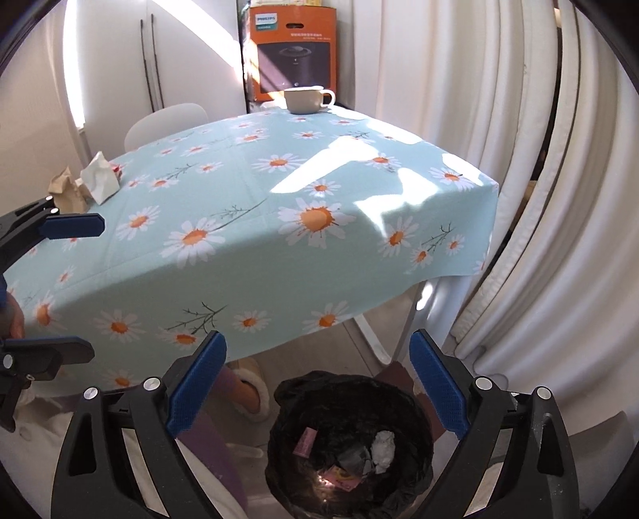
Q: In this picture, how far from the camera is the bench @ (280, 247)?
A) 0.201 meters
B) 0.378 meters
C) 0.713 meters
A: A
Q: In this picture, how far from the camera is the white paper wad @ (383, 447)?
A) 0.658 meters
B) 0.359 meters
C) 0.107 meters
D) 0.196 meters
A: B
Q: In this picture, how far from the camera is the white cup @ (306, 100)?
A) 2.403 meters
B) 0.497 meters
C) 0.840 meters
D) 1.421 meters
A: B
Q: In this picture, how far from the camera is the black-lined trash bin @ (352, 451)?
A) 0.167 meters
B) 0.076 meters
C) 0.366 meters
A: C
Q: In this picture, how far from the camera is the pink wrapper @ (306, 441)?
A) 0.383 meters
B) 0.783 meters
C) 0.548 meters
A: A
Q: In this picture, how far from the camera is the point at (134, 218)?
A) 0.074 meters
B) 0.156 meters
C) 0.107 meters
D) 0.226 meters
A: D
